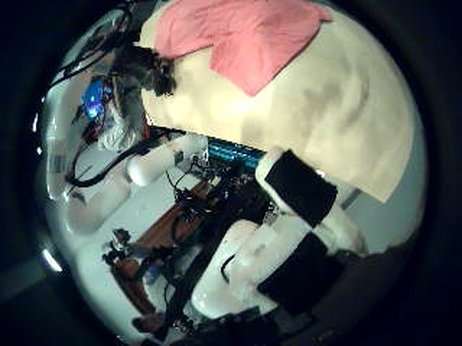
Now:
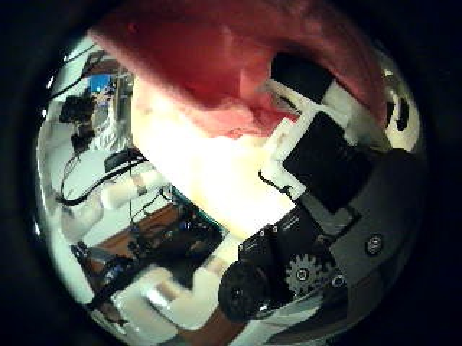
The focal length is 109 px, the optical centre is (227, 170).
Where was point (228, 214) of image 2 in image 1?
[296, 137]
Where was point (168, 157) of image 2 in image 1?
[208, 106]
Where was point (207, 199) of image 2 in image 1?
[268, 130]
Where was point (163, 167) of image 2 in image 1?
[201, 122]
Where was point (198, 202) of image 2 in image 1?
[255, 140]
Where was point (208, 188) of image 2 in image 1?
[269, 114]
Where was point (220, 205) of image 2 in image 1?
[285, 130]
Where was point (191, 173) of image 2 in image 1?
[244, 108]
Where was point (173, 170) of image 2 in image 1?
[217, 117]
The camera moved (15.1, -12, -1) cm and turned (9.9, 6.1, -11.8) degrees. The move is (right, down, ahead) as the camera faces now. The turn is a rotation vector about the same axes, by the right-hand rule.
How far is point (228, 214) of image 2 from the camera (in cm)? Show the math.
Same point in image 1: (296, 137)
Lens distortion: too large to triangulate
Depth by eye ≈ 27.3 cm
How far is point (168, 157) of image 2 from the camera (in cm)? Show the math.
Same point in image 1: (208, 106)
Lens distortion: too large to triangulate
Depth by eye ≈ 35.9 cm
